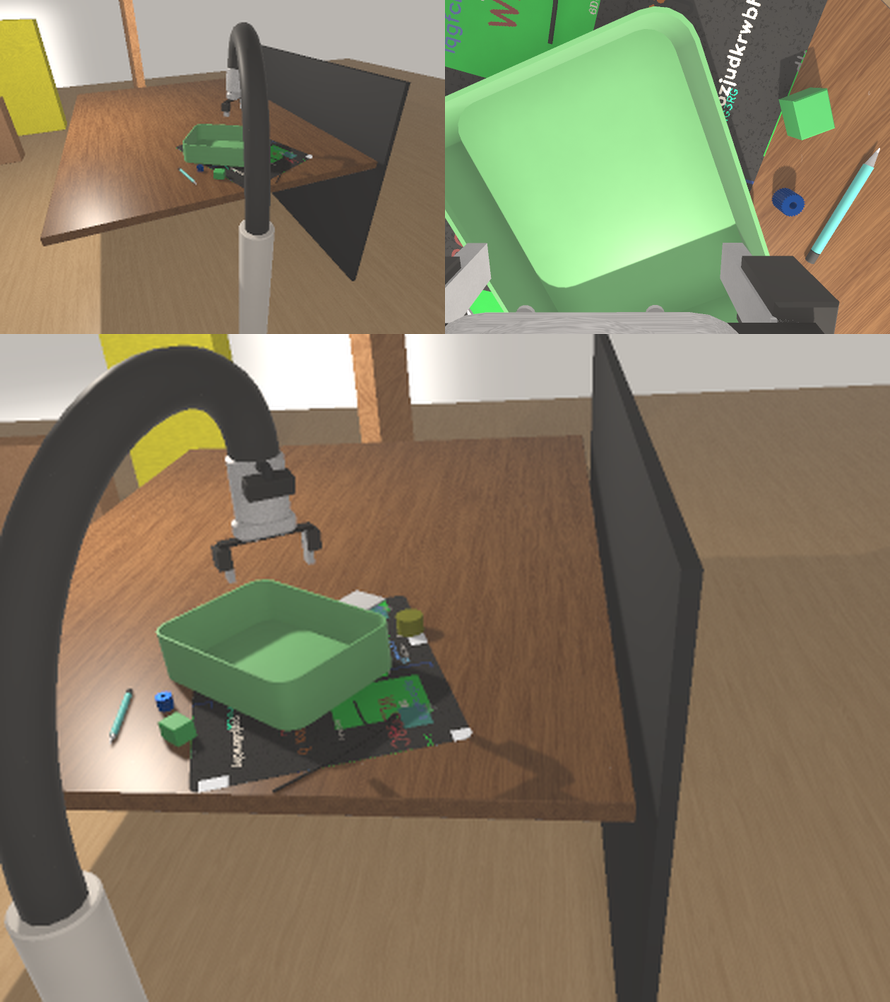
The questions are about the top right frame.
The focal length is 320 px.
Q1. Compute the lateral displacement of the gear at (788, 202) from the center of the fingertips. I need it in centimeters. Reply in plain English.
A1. Measured sideways from the fingers, the position of the gear at (788, 202) is 16 cm right.

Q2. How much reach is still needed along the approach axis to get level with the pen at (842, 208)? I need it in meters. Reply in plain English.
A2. Projected onto the approach axis, the distance from the fingertips to the pen at (842, 208) comes to 0.17 m.

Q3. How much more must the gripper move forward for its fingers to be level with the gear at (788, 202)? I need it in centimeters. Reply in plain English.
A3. The axial distance from the jaws to the gear at (788, 202) is 16 cm.

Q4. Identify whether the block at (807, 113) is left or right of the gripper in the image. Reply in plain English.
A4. With the gripper as reference, the block at (807, 113) sits to the right.

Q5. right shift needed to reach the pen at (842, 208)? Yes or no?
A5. Yes.

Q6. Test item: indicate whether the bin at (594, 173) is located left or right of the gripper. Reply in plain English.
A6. Relative to the gripper, the bin at (594, 173) is on the left.

